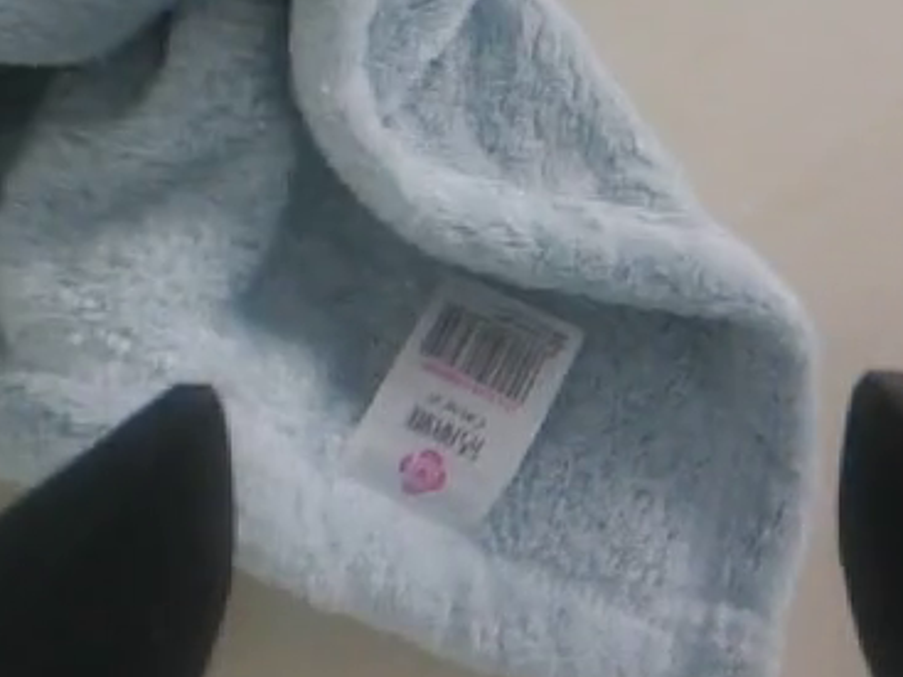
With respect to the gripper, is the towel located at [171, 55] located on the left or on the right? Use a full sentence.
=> Relative to the gripper, the towel is on the left.
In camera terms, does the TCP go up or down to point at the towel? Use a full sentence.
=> Going by the hand-eye camera, the hand must shift toward the towel up.
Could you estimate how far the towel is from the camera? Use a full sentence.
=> The photo places the towel at a depth of 21.1 cm.
